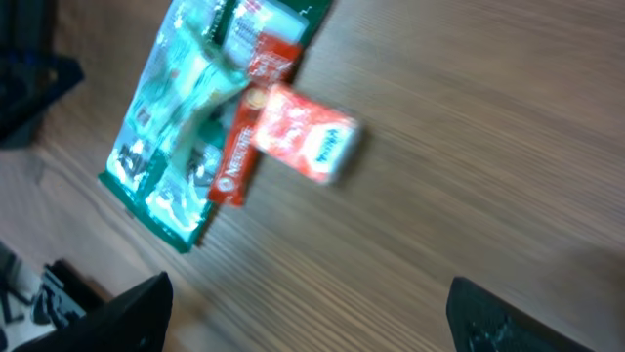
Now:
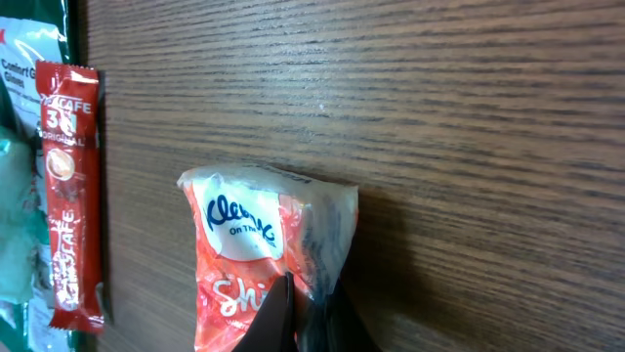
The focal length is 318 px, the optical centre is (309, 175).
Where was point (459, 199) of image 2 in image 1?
[499, 199]
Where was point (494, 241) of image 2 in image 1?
[505, 216]
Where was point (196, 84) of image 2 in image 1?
[391, 103]
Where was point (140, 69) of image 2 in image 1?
[351, 75]
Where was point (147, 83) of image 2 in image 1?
[354, 85]
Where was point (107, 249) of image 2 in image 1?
[263, 162]
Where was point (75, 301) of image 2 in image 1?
[231, 186]
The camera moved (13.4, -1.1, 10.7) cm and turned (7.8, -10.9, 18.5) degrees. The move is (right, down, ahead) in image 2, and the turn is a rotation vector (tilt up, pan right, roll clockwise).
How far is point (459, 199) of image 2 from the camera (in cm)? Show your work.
Same point in image 1: (499, 199)
Lens distortion: small
Corrected for the turn = (499, 199) rotated by (-7.8, 10.9, -18.5) degrees = (599, 167)
Parallax in x = 599 − 459 = 140 px
Pixels from centre = 599 − 309 = 290 px
Depth = (focal length × move right − pixels from centre × move ahead) ÷ parallax = (318 × 13.4 − 290 × 10.7) ÷ 140 = (4261.2 − 3103) ÷ 140 = 1158.2 ÷ 140 = 8.3 cm
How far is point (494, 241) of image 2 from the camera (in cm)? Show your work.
Same point in image 1: (505, 216)
Lens distortion: small
Corrected for the turn = (505, 216) rotated by (-7.8, 10.9, -18.5) degrees = (615, 183)
Parallax in x = 615 − 494 = 121 px
Pixels from centre = 615 − 309 = 306 px
Depth = (focal length × move right − pixels from centre × move ahead) ÷ parallax = (318 × 13.4 − 306 × 10.7) ÷ 121 = (4261.2 − 3274.2) ÷ 121 = 987 ÷ 121 = 8.2 cm
